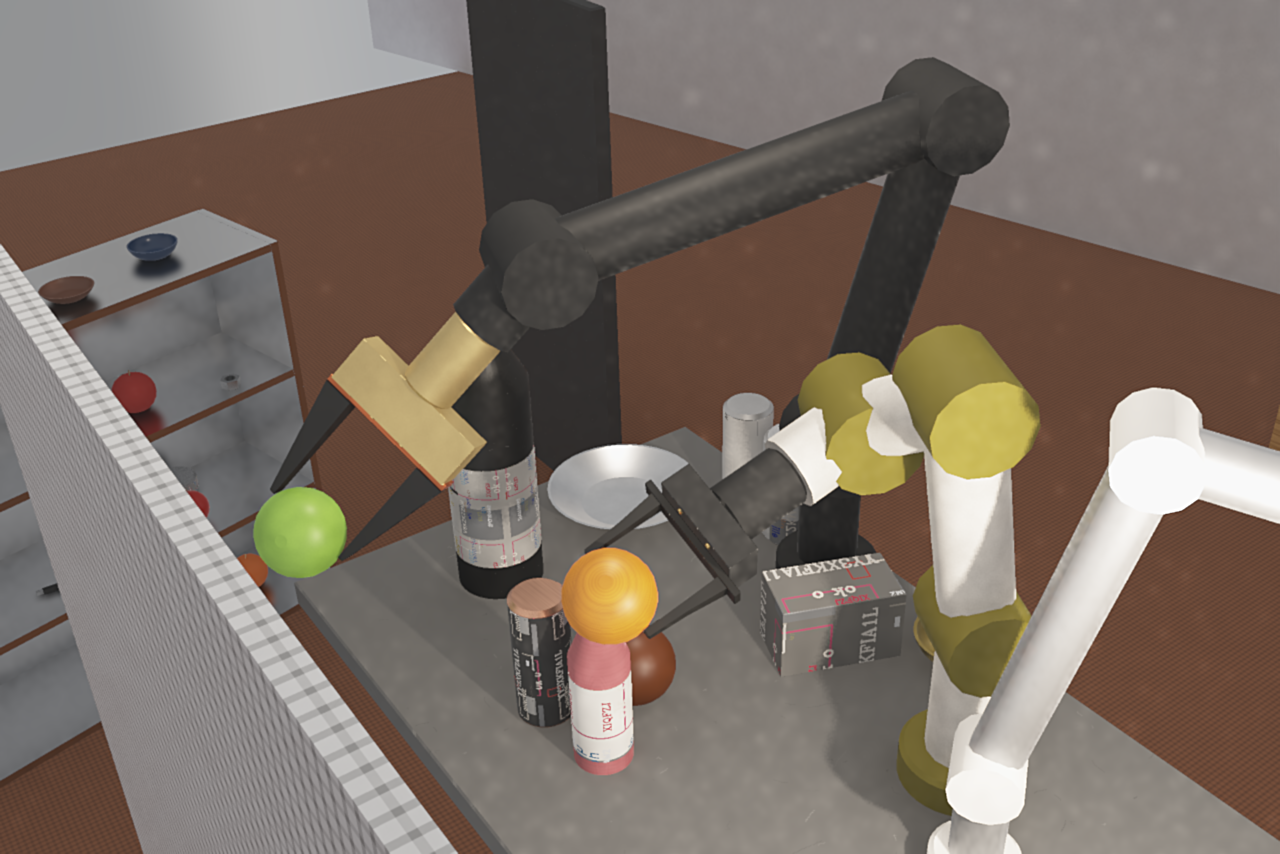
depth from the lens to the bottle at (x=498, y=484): Around 1.29 metres.
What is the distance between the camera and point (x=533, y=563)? Around 1.37 metres.
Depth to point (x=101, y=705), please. Around 1.29 metres.
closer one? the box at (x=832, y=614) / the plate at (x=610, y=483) The box.
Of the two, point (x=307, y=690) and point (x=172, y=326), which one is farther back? Point (x=172, y=326).
